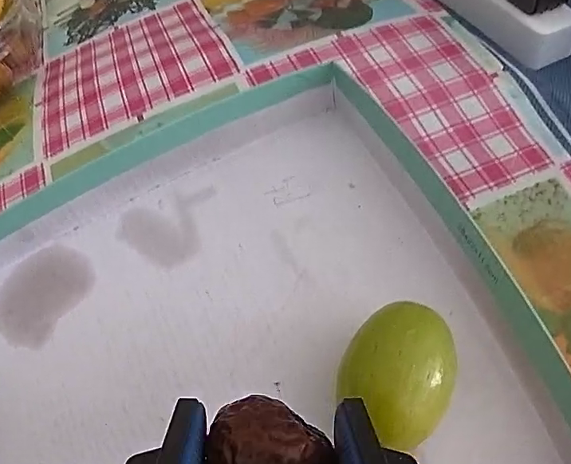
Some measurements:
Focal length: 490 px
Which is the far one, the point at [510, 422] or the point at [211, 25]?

The point at [211, 25]

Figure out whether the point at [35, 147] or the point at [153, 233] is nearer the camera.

The point at [153, 233]

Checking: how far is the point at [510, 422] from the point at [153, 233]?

6.7 in

